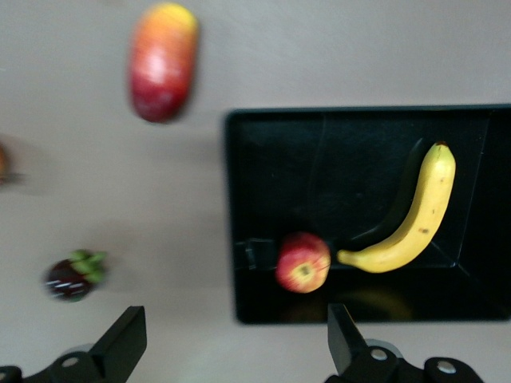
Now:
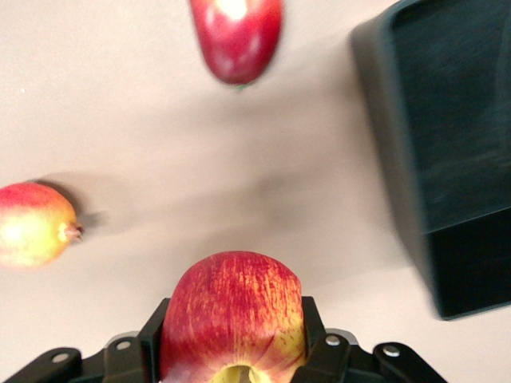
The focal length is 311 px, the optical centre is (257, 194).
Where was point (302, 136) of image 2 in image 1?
[193, 172]
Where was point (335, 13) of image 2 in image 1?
[234, 100]
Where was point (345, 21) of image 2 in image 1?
[239, 107]
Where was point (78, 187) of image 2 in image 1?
[14, 149]
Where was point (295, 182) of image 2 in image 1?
[180, 203]
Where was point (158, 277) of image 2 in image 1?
[51, 242]
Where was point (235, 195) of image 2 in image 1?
[133, 198]
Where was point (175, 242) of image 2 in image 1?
[75, 218]
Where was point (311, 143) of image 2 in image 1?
[198, 179]
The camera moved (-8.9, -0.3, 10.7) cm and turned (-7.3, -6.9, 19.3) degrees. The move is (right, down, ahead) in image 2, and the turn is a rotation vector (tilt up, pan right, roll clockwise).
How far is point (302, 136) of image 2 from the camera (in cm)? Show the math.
Same point in image 1: (193, 172)
Lens distortion: small
Without the rotation = (193, 172) rotated by (7.3, 6.9, -19.3) degrees = (220, 149)
Shift in x = 220 − 302 = -82 px
Pixels from centre = 220 − 257 = -37 px
Depth = (focal length × move right − pixels from centre × move ahead) / shift = (311 × (-8.9) − (-37) × 10.7) / (-82) = (-2767.9 − (-395.9)) / (-82) = -2372 / (-82) = 28.9 cm
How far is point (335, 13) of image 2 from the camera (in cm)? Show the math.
Same point in image 1: (234, 100)
Lens distortion: small
Without the rotation = (234, 100) rotated by (7.3, 6.9, -19.3) degrees = (233, 64)
Shift in x = 233 − 335 = -102 px
Pixels from centre = 233 − 257 = -24 px
Depth = (focal length × move right − pixels from centre × move ahead) / shift = (311 × (-8.9) − (-24) × 10.7) / (-102) = (-2767.9 − (-256.8)) / (-102) = -2511.1 / (-102) = 24.6 cm
